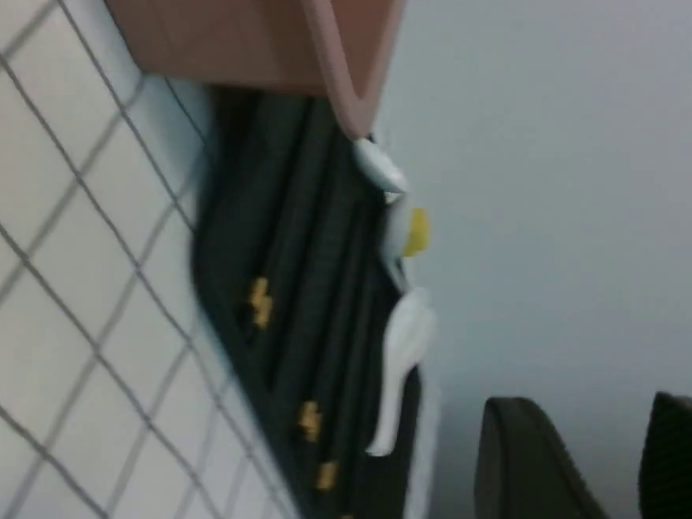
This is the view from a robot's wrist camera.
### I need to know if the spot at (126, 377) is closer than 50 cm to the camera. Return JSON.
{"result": true}

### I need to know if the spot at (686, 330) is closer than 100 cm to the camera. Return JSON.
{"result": true}

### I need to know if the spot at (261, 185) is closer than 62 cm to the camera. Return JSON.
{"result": true}

